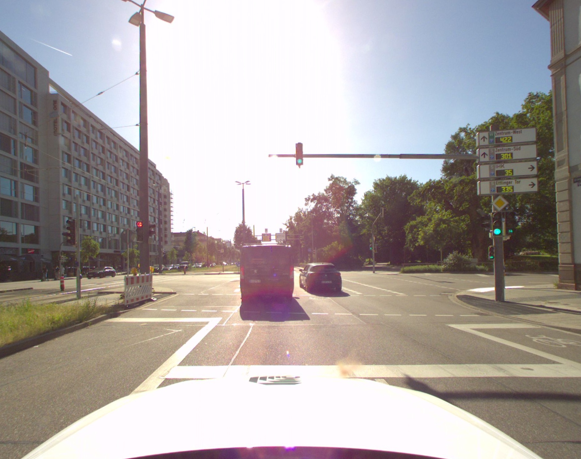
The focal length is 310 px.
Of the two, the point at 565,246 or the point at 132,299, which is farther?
the point at 565,246

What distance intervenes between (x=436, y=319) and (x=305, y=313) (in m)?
3.48

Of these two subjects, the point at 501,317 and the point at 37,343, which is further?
the point at 501,317

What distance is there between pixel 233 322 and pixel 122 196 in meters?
78.1

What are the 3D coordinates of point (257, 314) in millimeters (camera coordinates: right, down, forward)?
(-977, 2483, 8947)

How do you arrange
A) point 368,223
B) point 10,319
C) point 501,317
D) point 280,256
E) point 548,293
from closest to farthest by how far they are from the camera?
point 10,319, point 501,317, point 280,256, point 548,293, point 368,223

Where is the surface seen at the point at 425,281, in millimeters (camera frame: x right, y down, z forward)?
(8642, 3356, 20518)

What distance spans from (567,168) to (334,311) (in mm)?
11567

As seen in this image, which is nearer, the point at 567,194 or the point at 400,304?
the point at 400,304

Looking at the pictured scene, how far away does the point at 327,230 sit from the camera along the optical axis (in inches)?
2073

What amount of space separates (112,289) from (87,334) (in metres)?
13.3

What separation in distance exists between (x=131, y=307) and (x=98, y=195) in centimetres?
6474

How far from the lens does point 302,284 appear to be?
17.6 meters

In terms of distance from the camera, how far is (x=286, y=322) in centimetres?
799

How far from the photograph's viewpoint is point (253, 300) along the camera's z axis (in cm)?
1193

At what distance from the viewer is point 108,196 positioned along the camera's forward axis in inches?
2659

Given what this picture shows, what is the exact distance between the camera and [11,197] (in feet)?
144

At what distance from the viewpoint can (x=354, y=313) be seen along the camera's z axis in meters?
9.26

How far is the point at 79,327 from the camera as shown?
22.4ft

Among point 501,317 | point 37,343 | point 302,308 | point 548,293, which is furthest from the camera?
point 548,293

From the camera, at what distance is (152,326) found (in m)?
7.27

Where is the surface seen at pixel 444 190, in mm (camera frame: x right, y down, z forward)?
(17560, -4305, 37740)

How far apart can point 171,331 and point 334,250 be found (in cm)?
4173
